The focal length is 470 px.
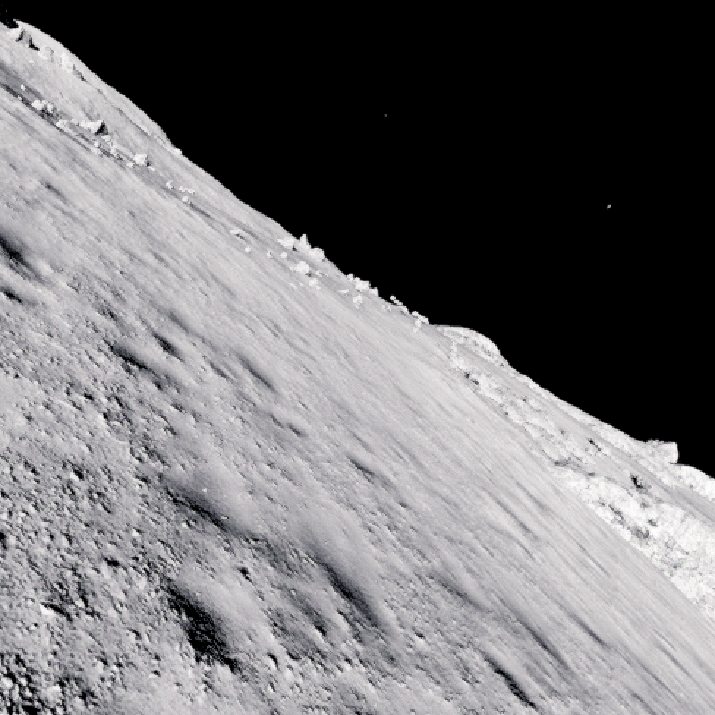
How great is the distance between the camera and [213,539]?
3958mm

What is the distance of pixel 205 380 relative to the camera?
6.40 m

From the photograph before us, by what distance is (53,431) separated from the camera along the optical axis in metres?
3.58

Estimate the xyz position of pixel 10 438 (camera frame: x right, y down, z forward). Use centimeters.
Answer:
(-250, 58, 321)

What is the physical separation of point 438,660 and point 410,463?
5098mm

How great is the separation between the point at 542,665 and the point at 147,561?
5.79 metres

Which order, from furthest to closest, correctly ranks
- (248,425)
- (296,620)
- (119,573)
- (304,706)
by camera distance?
(248,425), (296,620), (304,706), (119,573)

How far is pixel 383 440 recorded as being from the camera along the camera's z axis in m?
9.98

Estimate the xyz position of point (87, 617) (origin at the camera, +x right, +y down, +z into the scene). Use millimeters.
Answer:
(-1531, 1458, 2622)

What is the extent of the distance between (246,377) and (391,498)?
3.03 m

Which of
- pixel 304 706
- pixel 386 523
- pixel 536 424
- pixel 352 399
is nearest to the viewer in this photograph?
pixel 304 706

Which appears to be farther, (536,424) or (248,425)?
(536,424)

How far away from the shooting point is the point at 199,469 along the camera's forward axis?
15.2 feet

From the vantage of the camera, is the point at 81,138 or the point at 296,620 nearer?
the point at 296,620

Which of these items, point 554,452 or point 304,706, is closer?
point 304,706

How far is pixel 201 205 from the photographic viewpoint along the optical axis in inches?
795

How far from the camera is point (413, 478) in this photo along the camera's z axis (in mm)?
9336

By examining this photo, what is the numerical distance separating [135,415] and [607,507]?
60.5 feet

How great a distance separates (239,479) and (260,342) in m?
4.97

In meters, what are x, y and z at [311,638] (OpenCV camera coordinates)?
(-0.39, 2.23, 3.89)

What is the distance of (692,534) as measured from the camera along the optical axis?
59.9ft

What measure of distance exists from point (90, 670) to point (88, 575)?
0.56 meters

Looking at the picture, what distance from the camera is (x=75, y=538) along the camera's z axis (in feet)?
9.73
